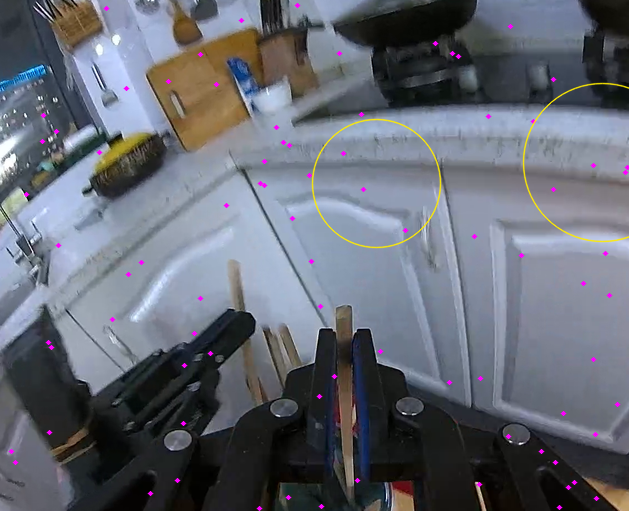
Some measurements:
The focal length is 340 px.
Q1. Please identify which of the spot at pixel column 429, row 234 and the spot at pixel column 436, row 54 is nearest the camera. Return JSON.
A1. {"estimate": "spot at pixel column 429, row 234"}

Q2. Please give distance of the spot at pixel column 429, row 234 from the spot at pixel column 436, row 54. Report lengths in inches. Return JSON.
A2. {"estimate_in": 15.6}

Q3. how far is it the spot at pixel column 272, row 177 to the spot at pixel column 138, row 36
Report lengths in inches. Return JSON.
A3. {"estimate_in": 25.4}

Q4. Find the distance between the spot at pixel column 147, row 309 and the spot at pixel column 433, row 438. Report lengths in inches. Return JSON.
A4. {"estimate_in": 26.1}

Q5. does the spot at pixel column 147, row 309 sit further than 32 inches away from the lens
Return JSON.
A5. {"estimate": false}

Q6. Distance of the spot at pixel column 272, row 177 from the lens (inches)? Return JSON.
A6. {"estimate_in": 25.9}

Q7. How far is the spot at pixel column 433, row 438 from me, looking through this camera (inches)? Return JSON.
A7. {"estimate_in": 2.6}

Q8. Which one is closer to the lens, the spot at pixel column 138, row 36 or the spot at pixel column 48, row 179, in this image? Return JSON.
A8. {"estimate": "spot at pixel column 138, row 36"}

